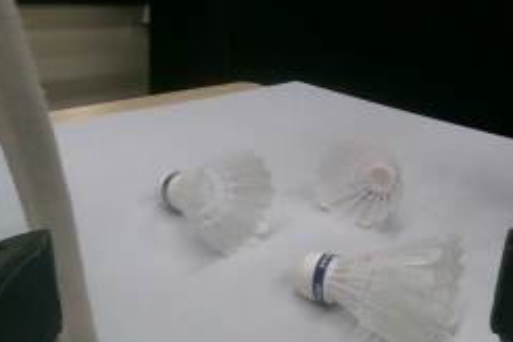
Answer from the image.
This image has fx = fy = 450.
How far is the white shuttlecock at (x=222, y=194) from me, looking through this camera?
The white shuttlecock at (x=222, y=194) sits about 28.9 cm away.

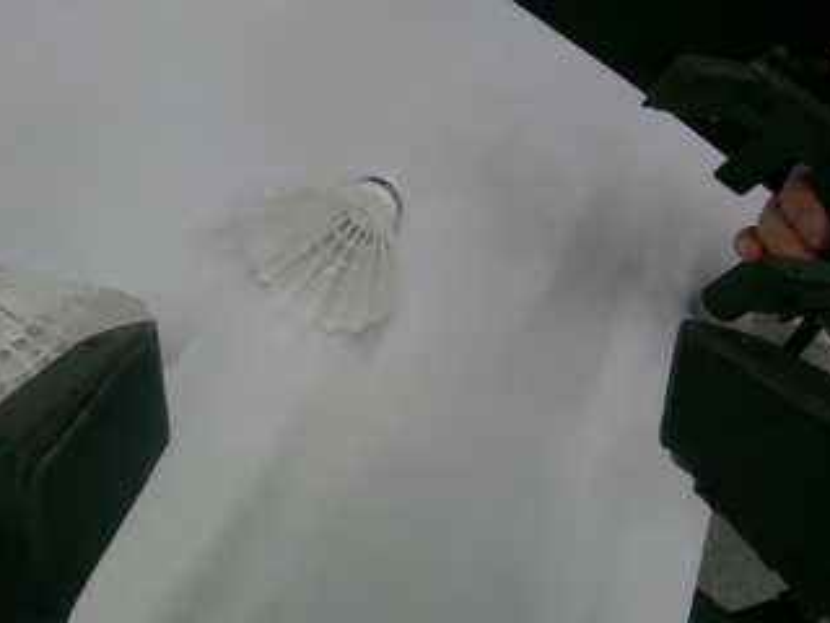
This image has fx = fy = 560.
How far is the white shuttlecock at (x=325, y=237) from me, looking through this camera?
The white shuttlecock at (x=325, y=237) sits about 26.3 cm away.

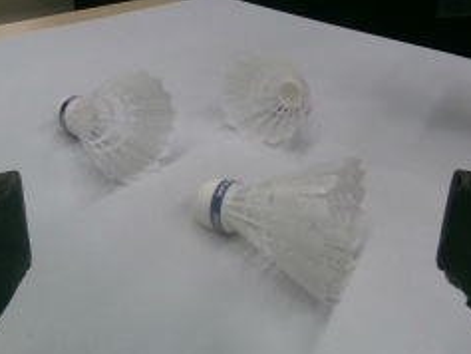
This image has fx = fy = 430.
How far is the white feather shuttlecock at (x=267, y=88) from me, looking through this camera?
The white feather shuttlecock at (x=267, y=88) sits about 32.6 cm away.

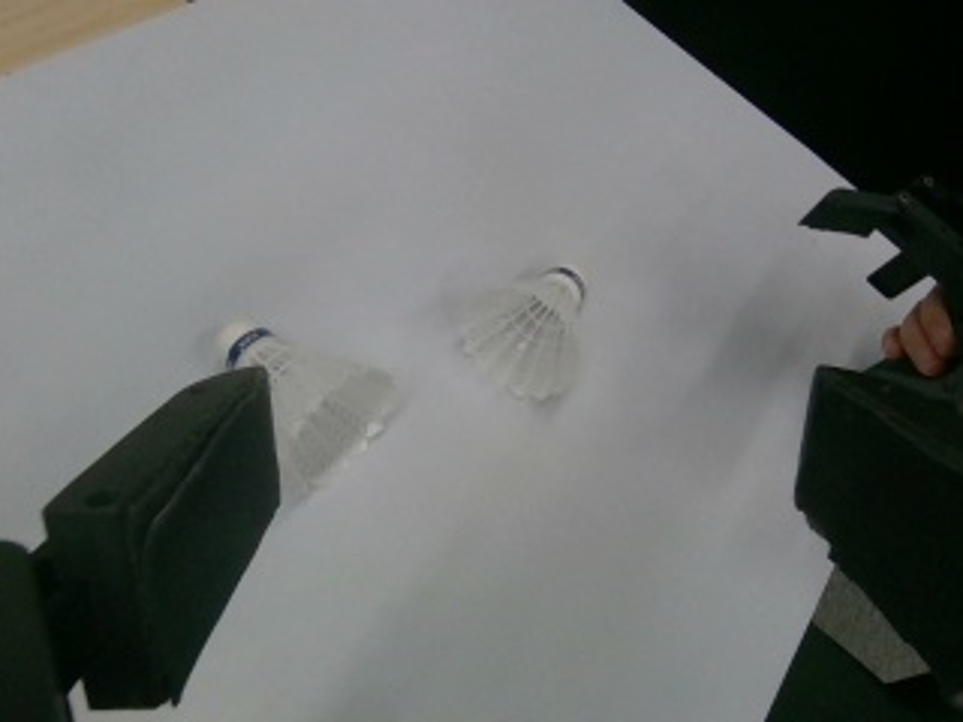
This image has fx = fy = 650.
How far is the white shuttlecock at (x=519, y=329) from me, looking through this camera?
The white shuttlecock at (x=519, y=329) sits about 36.0 cm away.

